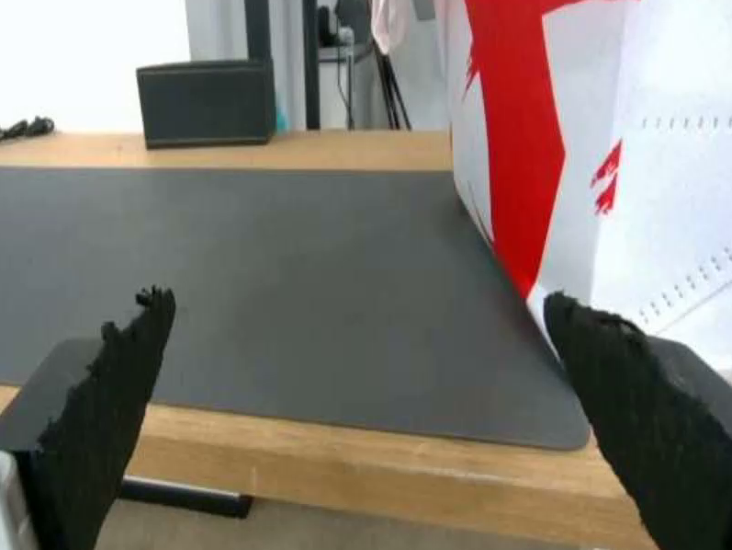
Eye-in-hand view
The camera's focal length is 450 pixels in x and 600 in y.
What does the small black box measure lengthwise? Round it. approx. 0.21 m
